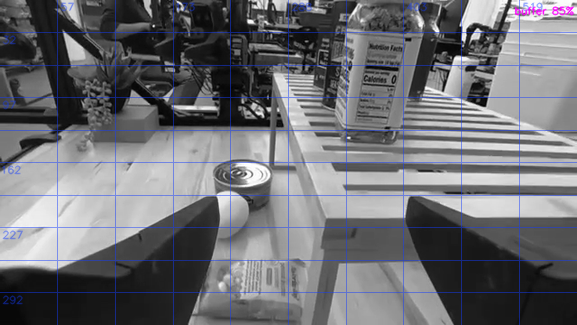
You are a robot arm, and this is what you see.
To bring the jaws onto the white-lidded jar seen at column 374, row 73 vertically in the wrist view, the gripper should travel 4.3 centimetres up.
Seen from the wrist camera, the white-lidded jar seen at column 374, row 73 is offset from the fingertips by 4.7 centimetres right.
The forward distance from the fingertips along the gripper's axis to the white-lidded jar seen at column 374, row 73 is 10.6 centimetres.
